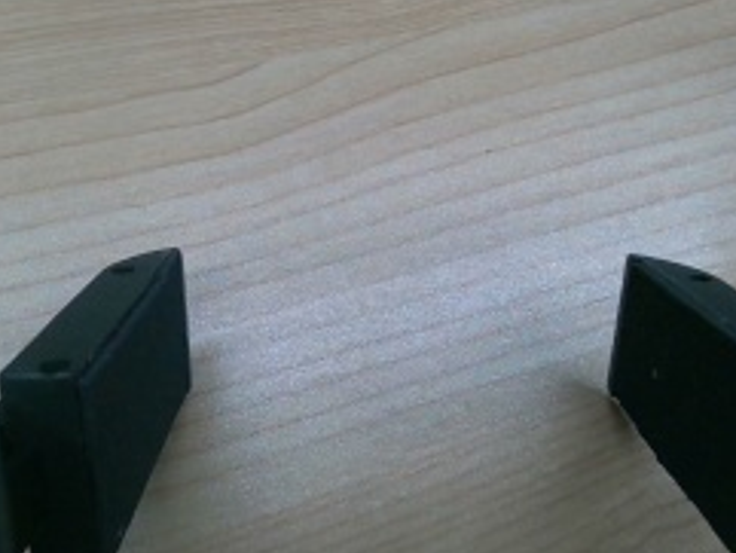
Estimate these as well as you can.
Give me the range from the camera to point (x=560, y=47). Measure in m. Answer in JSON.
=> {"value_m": 0.150}
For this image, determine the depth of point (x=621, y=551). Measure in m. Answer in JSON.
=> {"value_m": 0.103}
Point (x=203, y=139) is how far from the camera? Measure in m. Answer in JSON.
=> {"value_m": 0.132}
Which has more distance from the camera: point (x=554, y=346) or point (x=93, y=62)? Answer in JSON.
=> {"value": "point (x=93, y=62)"}
